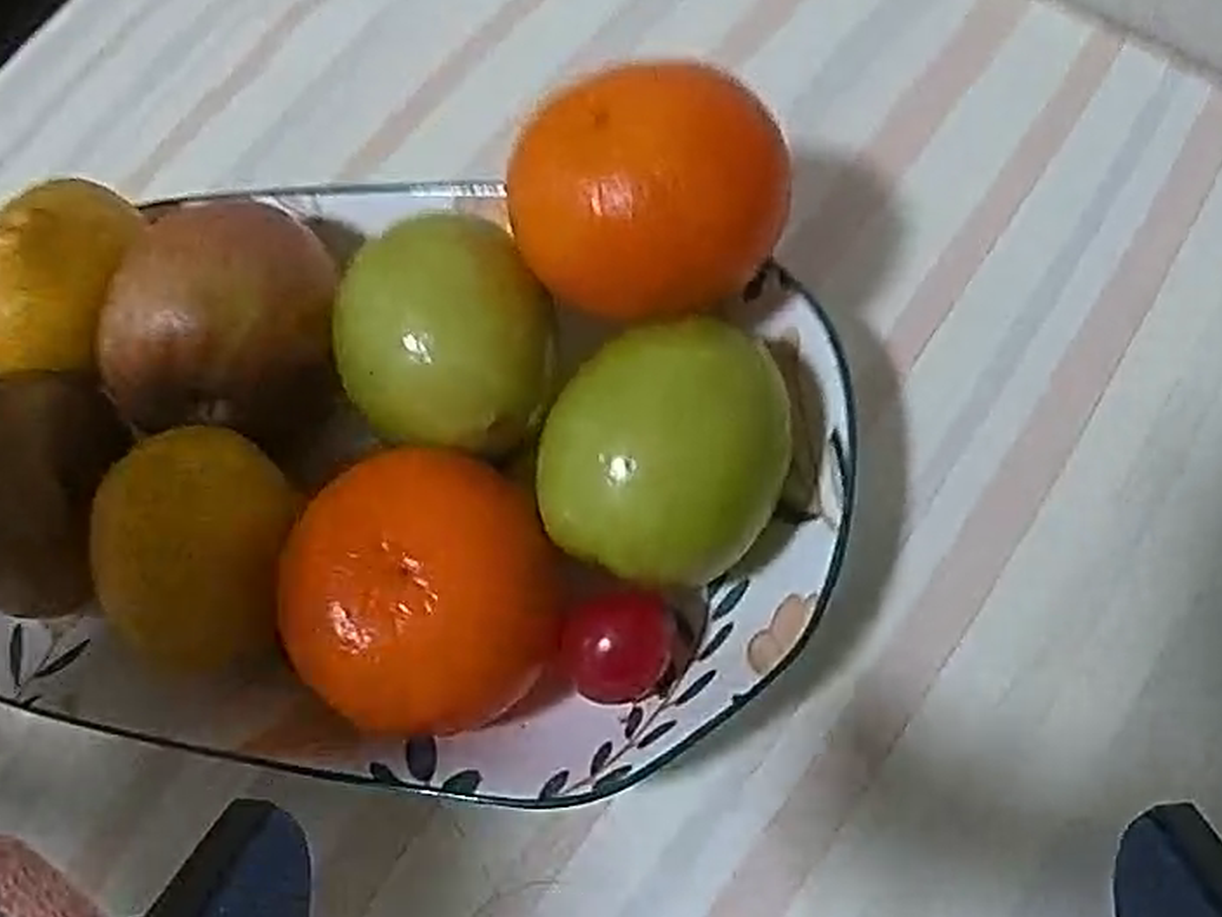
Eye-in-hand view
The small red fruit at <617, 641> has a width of 1 inch.
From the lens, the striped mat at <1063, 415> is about 11 inches away.
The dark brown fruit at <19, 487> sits 9 inches from the camera.
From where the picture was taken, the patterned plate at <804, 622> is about 9 inches away.
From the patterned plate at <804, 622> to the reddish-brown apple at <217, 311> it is 6 inches.
